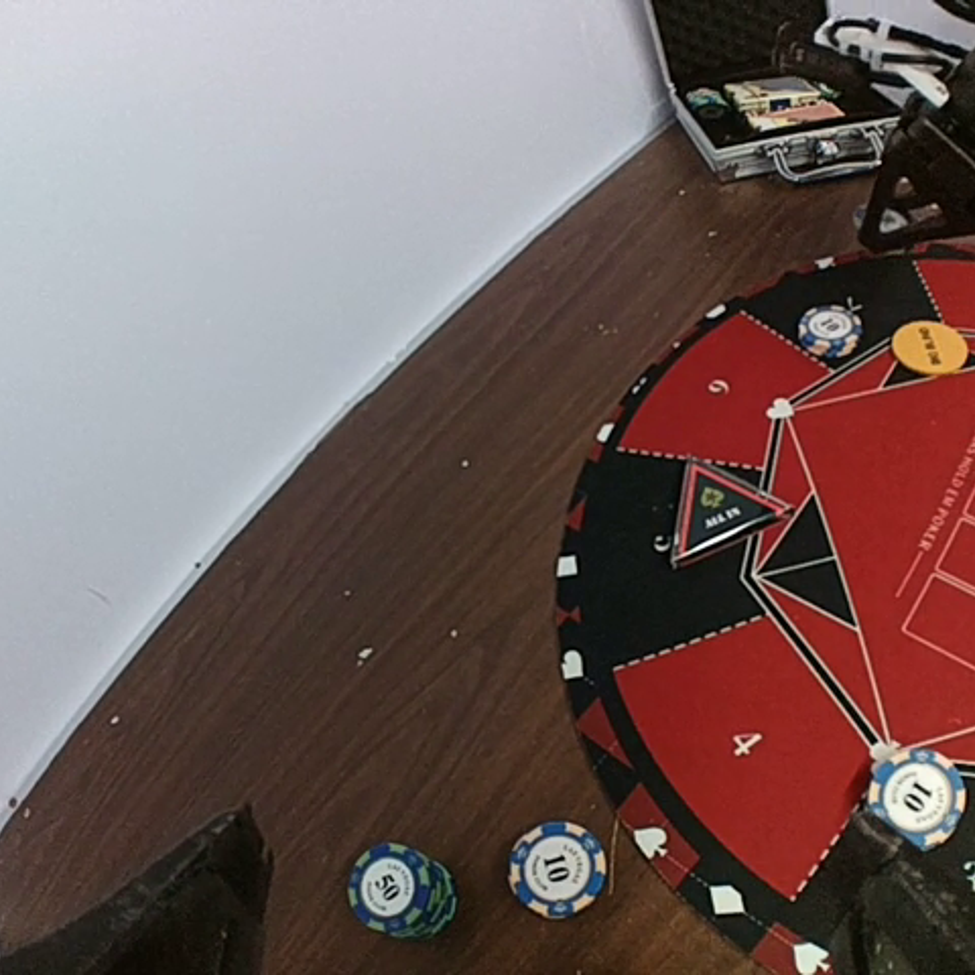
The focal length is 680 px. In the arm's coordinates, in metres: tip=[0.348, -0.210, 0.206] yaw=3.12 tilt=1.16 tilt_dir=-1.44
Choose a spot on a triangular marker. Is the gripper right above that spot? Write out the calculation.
Triangular marker: at (720, 508)
Spot straight below the gripper: (701, 941)
Gap right in the picture ≈ 0.033 m
Gap up in the picture ≈ 0.209 m
Picture right, in the arm's axes = (cos(yaw), sin(yaw)) = (cos(3.12), sin(3.12)) = (-1.000, 0.022)
Picture up, in the arm's axes = (-sin(yaw), cos(yaw)) = (-0.022, -1.000)
Move = gap right × picture right + gap up × picture up = 0.033 × (-1.000, 0.022) + 0.209 × (-0.022, -1.000) = (-0.038, -0.208) m
Goal = tip + move = (0.348, -0.210) + (-0.038, -0.208) = (0.310, -0.418) m
Length of the move = √((-0.038)² + (-0.208)²) = 0.211 m
Lined up (within 0.02 m)? 0.211 ≥ 0.02, so no
